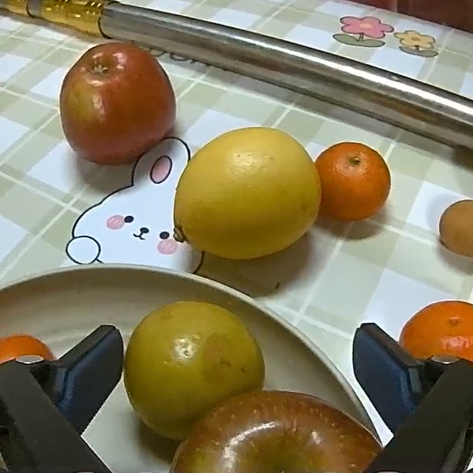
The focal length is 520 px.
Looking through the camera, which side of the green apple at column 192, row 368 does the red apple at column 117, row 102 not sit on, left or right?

right

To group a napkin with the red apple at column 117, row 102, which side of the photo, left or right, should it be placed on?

left

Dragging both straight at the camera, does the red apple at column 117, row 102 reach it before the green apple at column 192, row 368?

no

